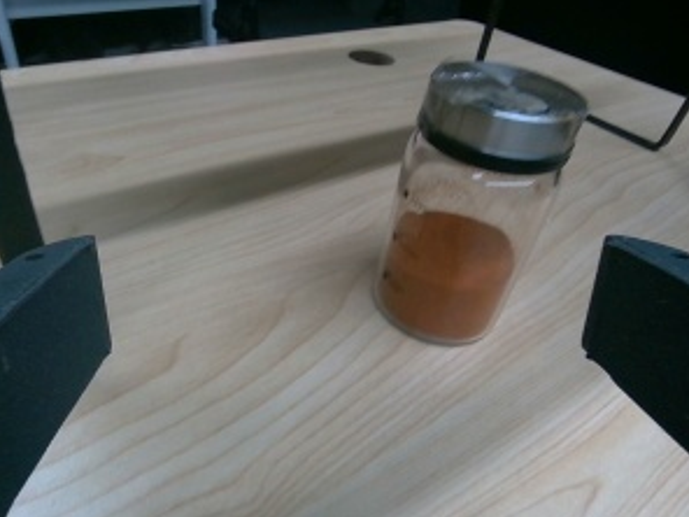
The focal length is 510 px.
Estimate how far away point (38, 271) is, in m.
0.074
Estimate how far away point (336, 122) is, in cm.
47.3
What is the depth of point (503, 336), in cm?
27.3
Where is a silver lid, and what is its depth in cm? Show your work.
Position in the image: (501, 110)
Edges: (426, 93), (573, 138)
Size in pixels = sqrt((573 - 426)^2 + (138 - 93)^2) = 154 px
True size ≈ 6.2 cm
Distance from the camera = focal length * true size / size in pixels = 510 * 6.2 / 154 = 20.5 cm
